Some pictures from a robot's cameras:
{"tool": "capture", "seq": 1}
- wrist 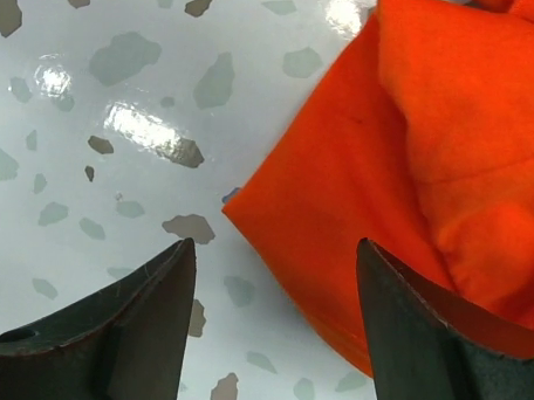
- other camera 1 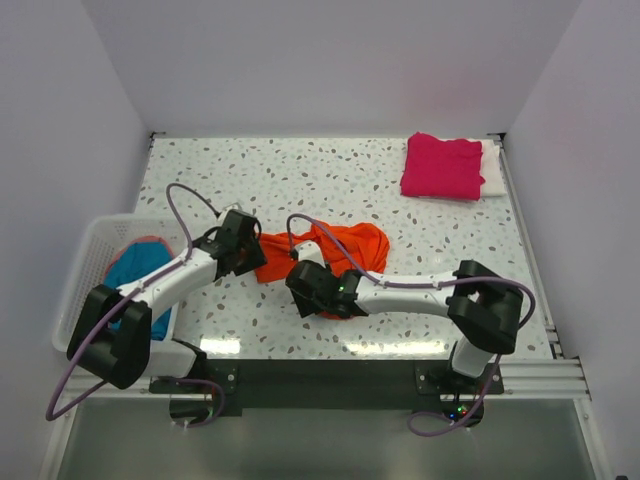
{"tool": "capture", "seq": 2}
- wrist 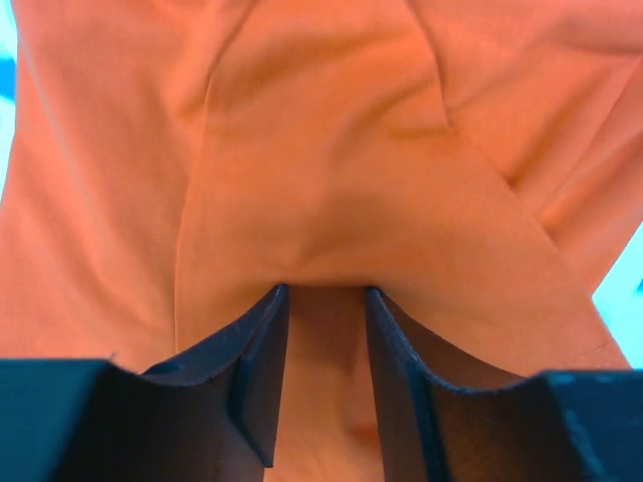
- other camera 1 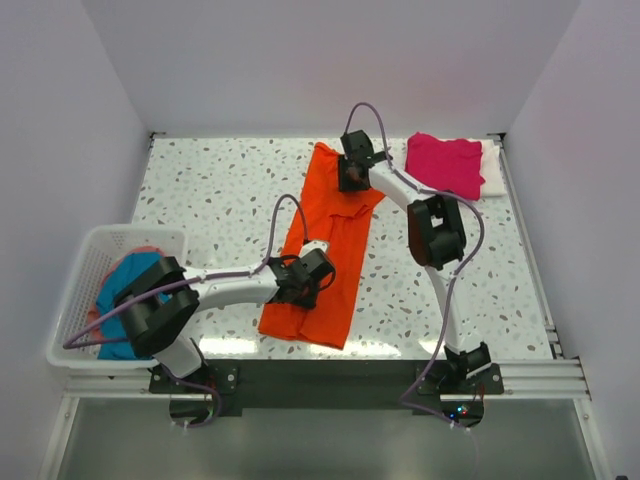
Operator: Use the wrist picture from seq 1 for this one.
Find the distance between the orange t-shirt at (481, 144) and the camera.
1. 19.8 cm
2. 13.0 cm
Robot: 2. 13.0 cm
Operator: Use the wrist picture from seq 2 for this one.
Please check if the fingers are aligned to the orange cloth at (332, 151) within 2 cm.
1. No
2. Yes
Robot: 1. No
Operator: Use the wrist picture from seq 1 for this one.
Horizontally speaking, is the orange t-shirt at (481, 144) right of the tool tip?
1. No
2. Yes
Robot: 2. Yes
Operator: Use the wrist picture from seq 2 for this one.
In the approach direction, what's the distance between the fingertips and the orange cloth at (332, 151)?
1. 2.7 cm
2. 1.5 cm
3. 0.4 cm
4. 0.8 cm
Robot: 1. 2.7 cm
